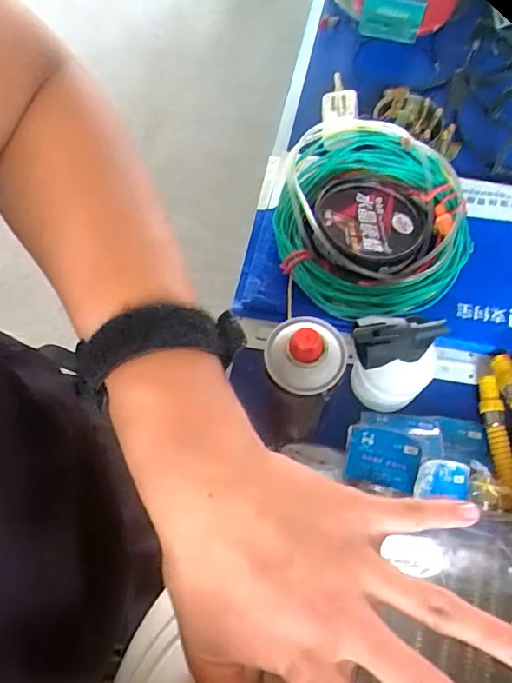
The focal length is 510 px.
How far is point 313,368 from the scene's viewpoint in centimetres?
37.9

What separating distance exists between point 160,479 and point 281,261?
38.4cm

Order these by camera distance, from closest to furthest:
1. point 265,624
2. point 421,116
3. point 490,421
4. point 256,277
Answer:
point 265,624 < point 490,421 < point 256,277 < point 421,116

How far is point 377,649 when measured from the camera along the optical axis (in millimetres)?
213

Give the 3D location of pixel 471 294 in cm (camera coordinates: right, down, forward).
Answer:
(23.2, -5.1, 54.9)

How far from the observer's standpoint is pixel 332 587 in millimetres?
216

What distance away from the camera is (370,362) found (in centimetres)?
40.3

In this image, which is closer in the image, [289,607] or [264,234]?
[289,607]

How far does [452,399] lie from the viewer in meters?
0.53

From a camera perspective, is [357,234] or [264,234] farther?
[264,234]

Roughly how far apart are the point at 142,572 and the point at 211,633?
0.11 m

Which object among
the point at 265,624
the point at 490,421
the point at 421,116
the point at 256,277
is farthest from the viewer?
the point at 421,116

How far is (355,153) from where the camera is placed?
0.59 m

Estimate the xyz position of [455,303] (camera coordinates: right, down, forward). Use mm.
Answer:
(212, -40, 544)

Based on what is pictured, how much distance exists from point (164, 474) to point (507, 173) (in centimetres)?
59.7

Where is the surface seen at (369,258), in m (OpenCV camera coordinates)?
(0.118, -0.087, 0.533)

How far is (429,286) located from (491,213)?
15.5 cm

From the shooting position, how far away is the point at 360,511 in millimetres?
236

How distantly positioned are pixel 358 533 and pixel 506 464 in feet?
1.07

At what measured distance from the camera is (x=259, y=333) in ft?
1.88

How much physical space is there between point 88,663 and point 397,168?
0.56 meters

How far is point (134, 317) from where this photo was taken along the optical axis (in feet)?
0.74
